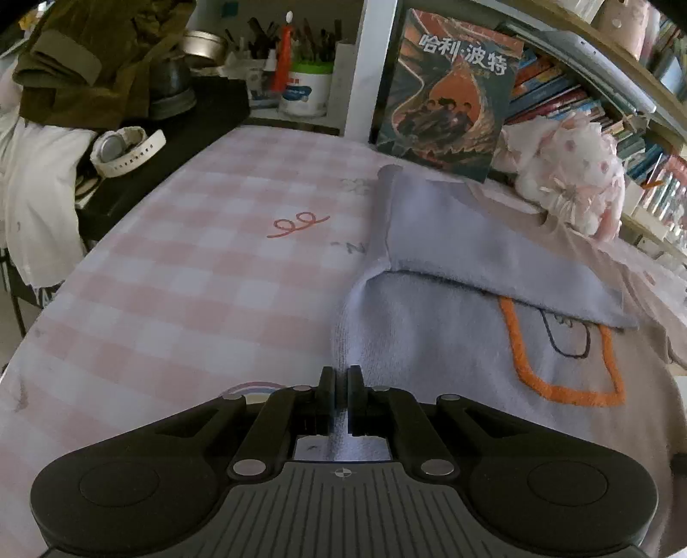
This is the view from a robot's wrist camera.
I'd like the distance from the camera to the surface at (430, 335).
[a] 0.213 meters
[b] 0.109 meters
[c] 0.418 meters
a
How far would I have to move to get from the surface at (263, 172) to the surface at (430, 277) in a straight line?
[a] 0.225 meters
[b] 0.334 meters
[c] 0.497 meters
a
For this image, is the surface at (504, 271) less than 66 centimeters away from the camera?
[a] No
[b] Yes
b
